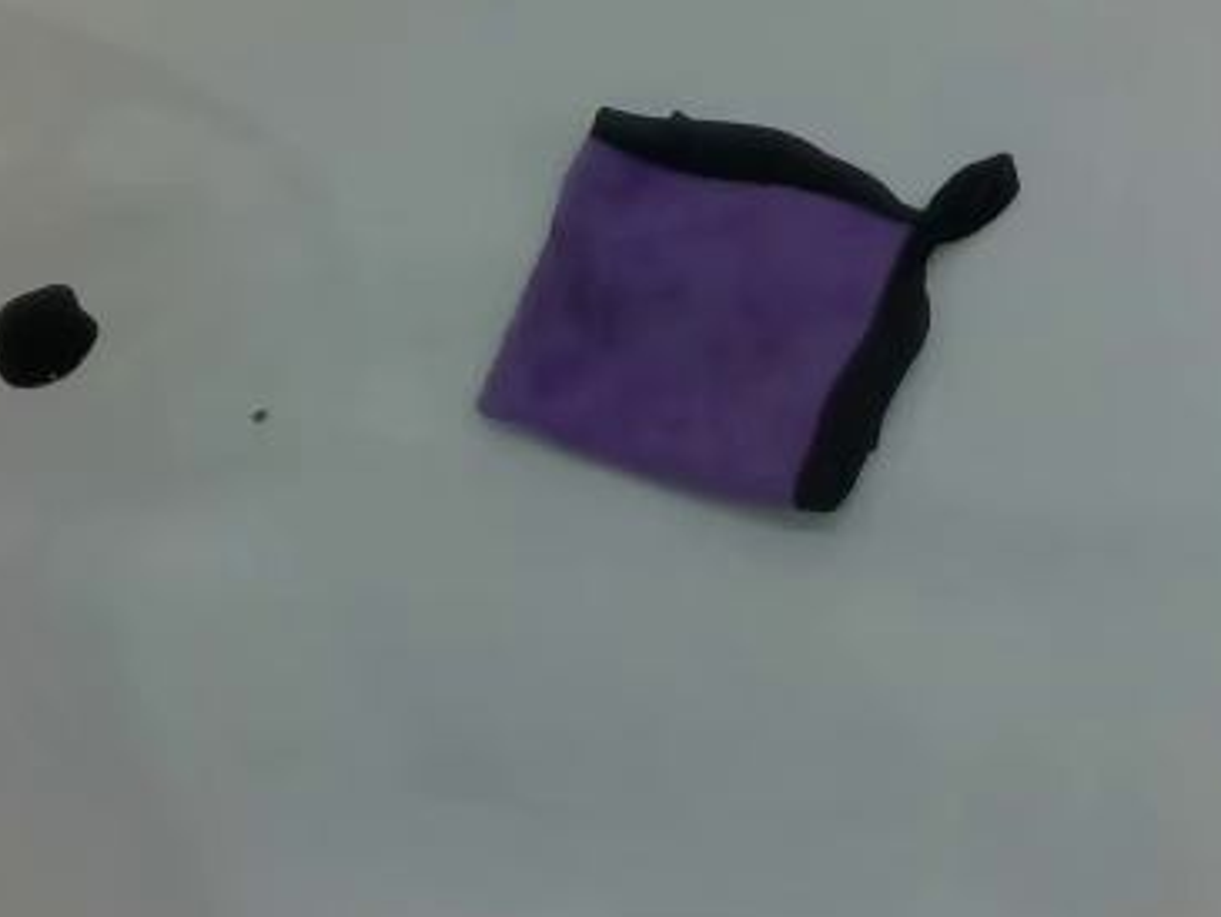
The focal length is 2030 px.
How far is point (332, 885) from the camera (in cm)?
51.3
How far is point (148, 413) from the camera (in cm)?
59.3
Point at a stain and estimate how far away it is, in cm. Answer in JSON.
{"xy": [45, 336], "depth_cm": 61.0}
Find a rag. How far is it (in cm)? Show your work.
Position in the image: (690, 343)
Opposite edges: (555, 211), (916, 354)
Size in the image = √((916 - 555)² + (354 - 211)²) = 388 px
Actual size ≈ 11.9 cm
Distance = focal length · actual size / size in the image = 2030 · 11.9 / 388 = 62.3 cm
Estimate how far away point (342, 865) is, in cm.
51.6
